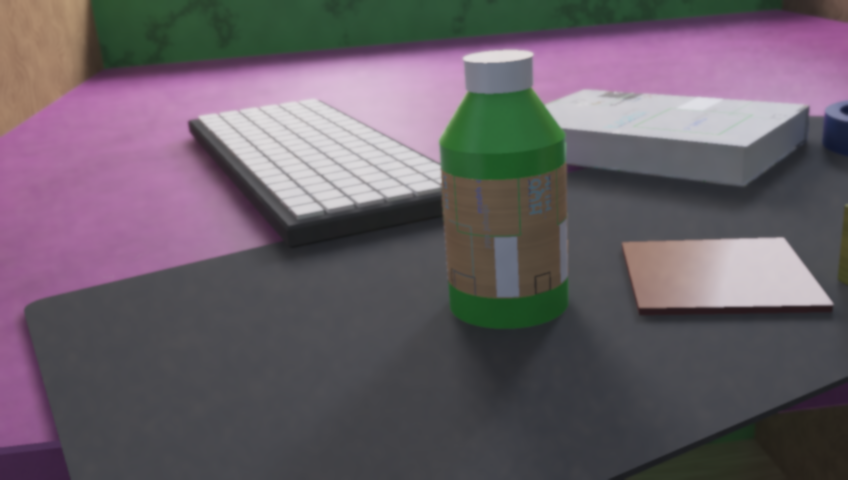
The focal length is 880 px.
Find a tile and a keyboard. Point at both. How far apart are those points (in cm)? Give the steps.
Tile: pixel (721, 278), depth ≈ 41.9 cm
Keyboard: pixel (320, 170), depth ≈ 60.4 cm
Offset across the image ≈ 22.2 cm
Depth offset = 60.4 − 41.9 = 18.5 cm
Total distance = √(offset across the image² + depth offset²) = √(22.2² + 18.5²) = 28.9 cm
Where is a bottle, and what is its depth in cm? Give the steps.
Position in the image: (504, 198)
Edges: (499, 51), (507, 328)
Apparent size = √((507 − 499)² + (328 − 51)²) = 277 px
True size ≈ 12.1 cm
Distance = focal length × true size / apparent size = 880 × 12.1 / 277 = 38.4 cm
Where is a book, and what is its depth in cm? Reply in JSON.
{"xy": [679, 134], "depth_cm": 58.7}
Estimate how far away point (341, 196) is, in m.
0.54
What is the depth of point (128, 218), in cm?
60.0
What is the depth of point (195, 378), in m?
0.37
